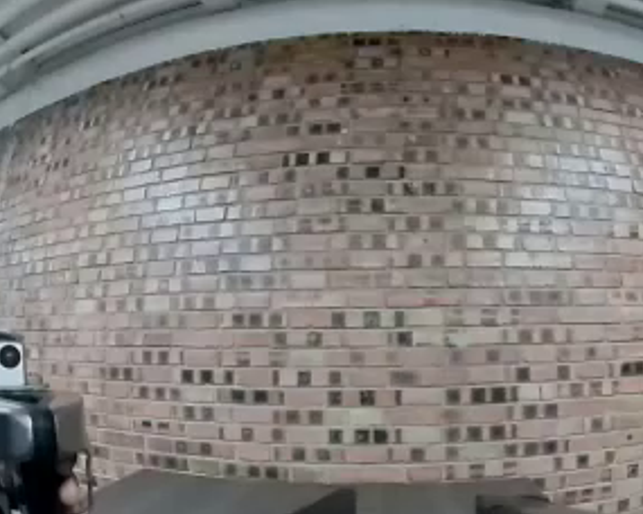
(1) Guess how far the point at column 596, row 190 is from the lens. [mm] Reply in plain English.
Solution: That's 942 mm.
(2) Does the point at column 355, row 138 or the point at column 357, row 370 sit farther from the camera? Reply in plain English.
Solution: The farther one is the point at column 355, row 138.
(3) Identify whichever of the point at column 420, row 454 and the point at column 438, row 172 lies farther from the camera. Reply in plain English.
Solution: That's the point at column 438, row 172.
